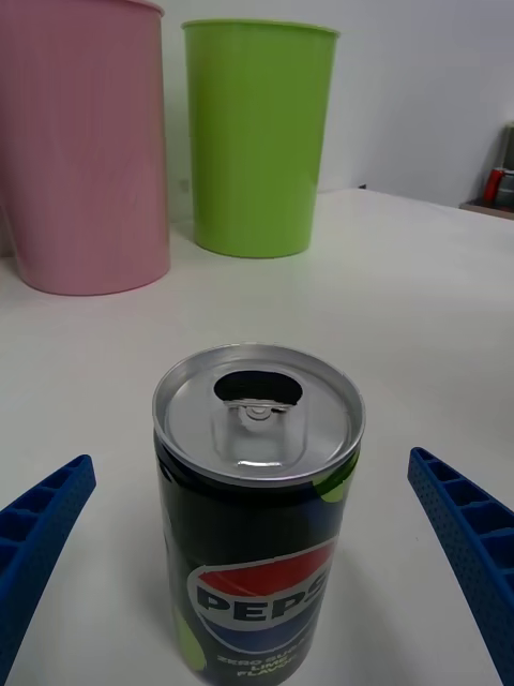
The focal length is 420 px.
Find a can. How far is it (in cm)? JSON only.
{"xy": [258, 504], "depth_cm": 8.8}
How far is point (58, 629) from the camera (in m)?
0.152
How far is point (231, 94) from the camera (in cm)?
40.6
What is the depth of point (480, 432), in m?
0.251
